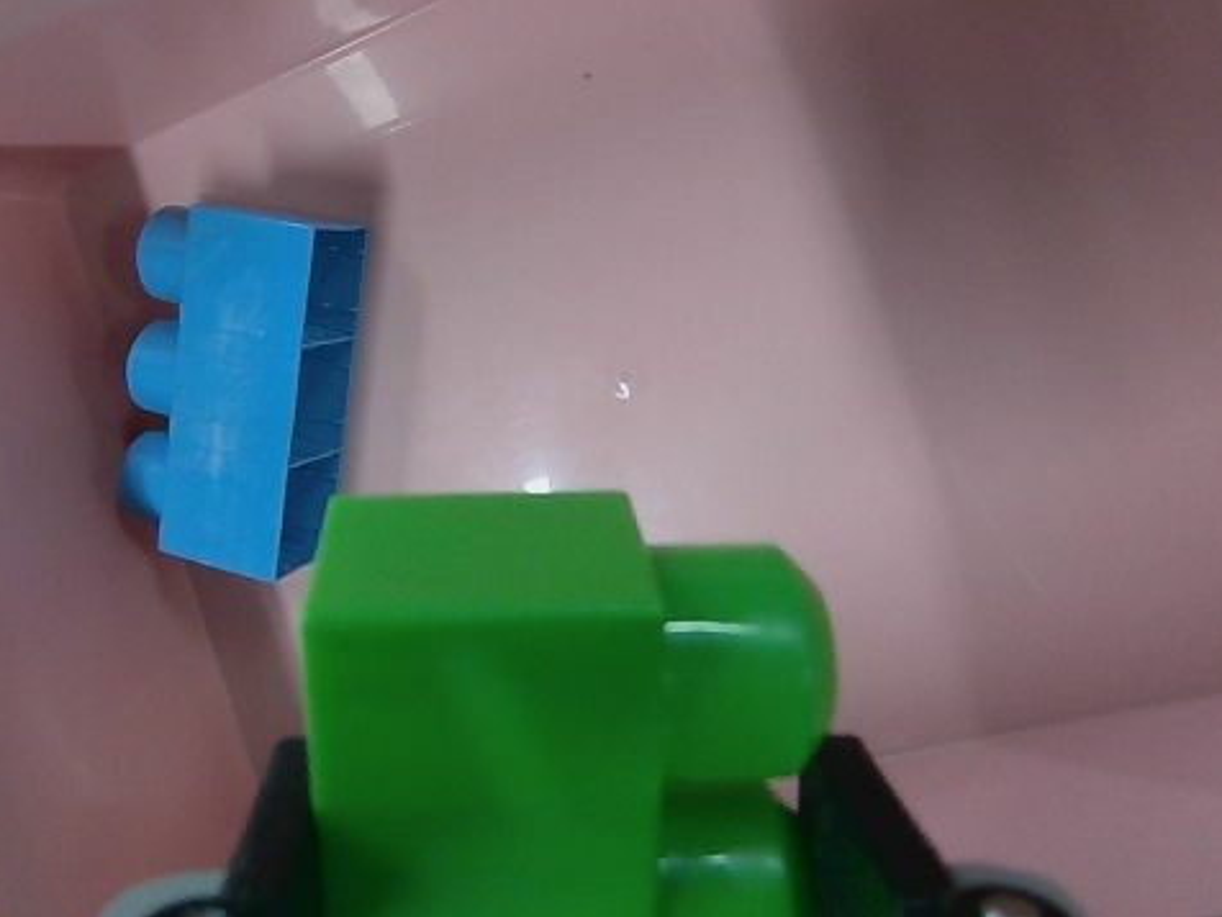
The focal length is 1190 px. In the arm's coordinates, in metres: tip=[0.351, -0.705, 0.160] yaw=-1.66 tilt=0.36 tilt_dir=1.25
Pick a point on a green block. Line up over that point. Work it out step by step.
Green block: pixel (499, 728)
Going straight down, the gripper lands at: (565, 794)
Offset right in the image ≈ 0.002 m
Offset up in the image ≈ 0.019 m
Image right, in the arm's axes = (cos(yaw), sin(yaw)) = (cos(-1.66), sin(-1.66)) = (-0.089, -0.996)
Image up, in the arm's axes = (-sin(yaw), cos(yaw)) = (0.996, -0.089)
Move = offset right * image right + offset up * image up = 0.002 * (-0.089, -0.996) + 0.019 * (0.996, -0.089) = (0.019, -0.004) m
Goal = tip + move = (0.351, -0.705) + (0.019, -0.004) = (0.370, -0.709) m
Distance to move = sqrt(0.019^2 + (-0.004)^2) = 0.019 m
Lined up before the move (within 0.02 m)? 0.019 < 0.02, so yes
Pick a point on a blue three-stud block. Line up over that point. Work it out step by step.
Blue three-stud block: pixel (247, 391)
Going straight down, the gripper lands at: (565, 794)
Offset right in the image ≈ -0.118 m
Offset up in the image ≈ 0.048 m
Image right, in the arm's axes = (cos(yaw), sin(yaw)) = (cos(-1.66), sin(-1.66)) = (-0.089, -0.996)
Image up, in the arm's axes = (-sin(yaw), cos(yaw)) = (0.996, -0.089)
Move = offset right * image right + offset up * image up = -0.118 * (-0.089, -0.996) + 0.048 * (0.996, -0.089) = (0.058, 0.113) m
Goal = tip + move = (0.351, -0.705) + (0.058, 0.113) = (0.409, -0.592) m
Distance to move = sqrt(0.058^2 + 0.113^2) = 0.127 m
Lined up before the move (within 0.02 m)? 0.127 >= 0.02, so no
